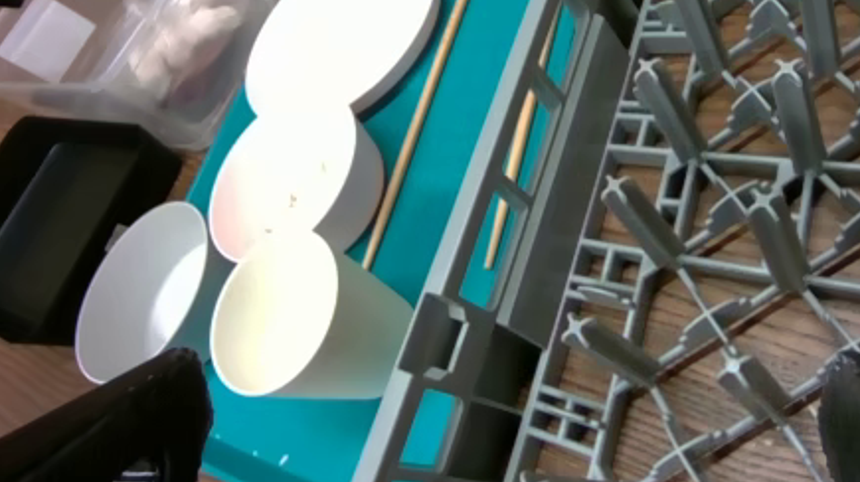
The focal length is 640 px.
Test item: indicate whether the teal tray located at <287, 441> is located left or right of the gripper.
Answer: left
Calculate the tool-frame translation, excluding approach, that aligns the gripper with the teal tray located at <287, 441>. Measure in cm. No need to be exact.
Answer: left 13 cm, down 23 cm
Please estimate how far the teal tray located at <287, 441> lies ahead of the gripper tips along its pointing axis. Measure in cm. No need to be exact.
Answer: 19 cm
